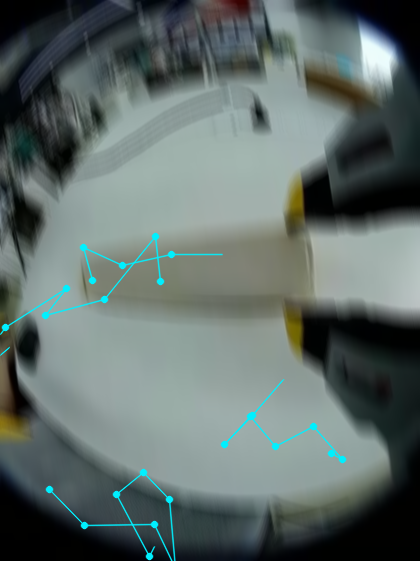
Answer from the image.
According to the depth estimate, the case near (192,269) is 6 inches from the camera.
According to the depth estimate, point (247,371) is 6 inches from the camera.
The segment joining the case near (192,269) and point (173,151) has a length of 10 inches.
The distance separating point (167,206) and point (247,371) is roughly 8 inches.
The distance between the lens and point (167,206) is 9 inches.
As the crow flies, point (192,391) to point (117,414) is 4 inches.
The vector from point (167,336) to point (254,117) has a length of 15 inches.
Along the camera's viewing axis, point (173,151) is 11 inches out.
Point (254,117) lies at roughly 10 inches from the camera.
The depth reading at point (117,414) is 6 inches.
